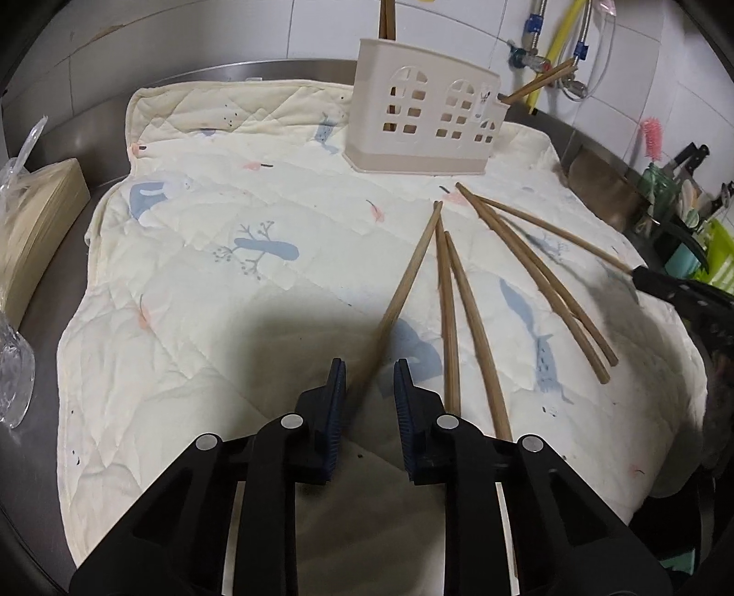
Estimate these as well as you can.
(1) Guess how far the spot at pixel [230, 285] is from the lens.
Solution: Depth: 15.5 centimeters.
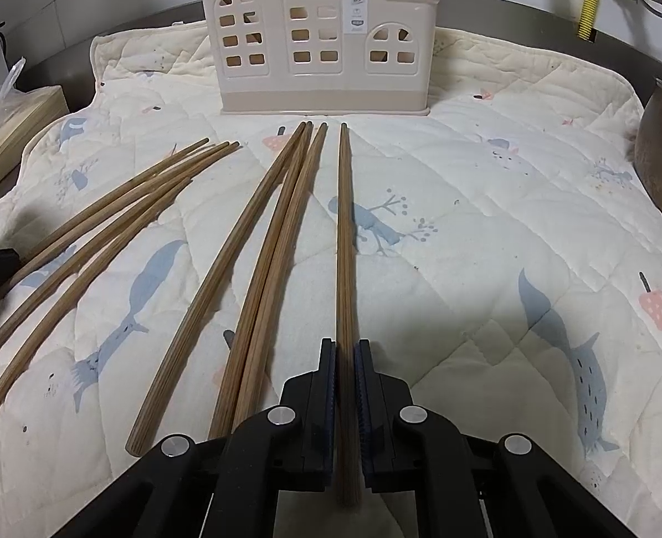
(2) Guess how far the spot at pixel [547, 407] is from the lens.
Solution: Depth: 10.5 centimeters.
